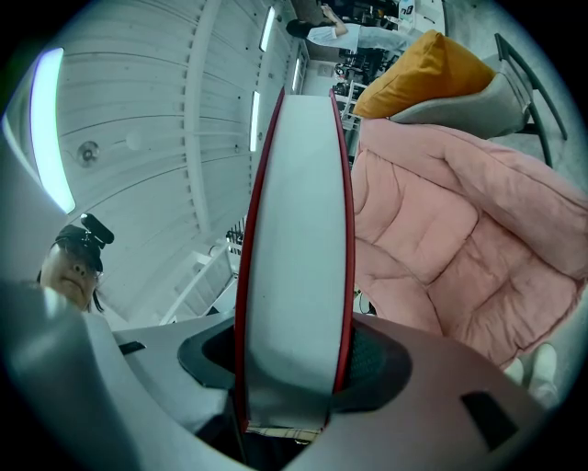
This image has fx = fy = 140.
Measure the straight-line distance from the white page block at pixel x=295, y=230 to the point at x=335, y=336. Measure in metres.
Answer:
Best guess: 0.066 metres.
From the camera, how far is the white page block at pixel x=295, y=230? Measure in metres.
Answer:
Close to 0.081 metres.
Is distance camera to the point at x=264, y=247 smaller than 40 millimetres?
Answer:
No
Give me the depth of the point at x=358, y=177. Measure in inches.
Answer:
20.4 inches, roughly.
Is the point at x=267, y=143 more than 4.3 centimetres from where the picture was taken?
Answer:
Yes
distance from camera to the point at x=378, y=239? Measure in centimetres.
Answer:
Maybe 57.1 centimetres.
